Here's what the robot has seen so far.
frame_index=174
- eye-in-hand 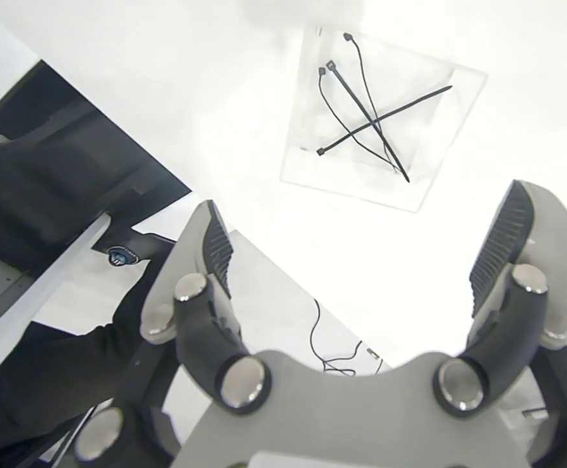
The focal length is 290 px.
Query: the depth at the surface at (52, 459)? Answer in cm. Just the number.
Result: 117.2
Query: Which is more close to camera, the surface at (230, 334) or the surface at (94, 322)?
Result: surface at (230, 334)
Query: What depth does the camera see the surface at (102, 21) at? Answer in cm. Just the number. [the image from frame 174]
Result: 18.1
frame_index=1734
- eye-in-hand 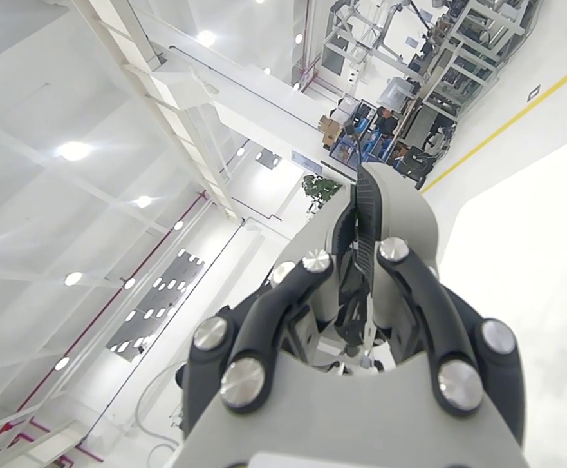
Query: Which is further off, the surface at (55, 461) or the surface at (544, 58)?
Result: surface at (55, 461)
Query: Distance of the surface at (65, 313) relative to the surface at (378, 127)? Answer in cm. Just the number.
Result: 610.5
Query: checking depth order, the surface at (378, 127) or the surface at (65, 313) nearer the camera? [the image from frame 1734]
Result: surface at (378, 127)
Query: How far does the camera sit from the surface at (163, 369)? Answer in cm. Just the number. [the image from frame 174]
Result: 9.5
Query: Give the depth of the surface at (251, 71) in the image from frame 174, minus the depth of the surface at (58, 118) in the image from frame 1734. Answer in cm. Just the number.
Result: -372.6
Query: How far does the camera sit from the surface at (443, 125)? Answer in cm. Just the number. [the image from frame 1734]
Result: 364.5
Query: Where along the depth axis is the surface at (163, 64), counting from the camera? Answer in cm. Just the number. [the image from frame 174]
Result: 18.9
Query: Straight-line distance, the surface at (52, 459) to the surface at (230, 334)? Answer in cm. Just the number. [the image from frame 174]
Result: 139.3
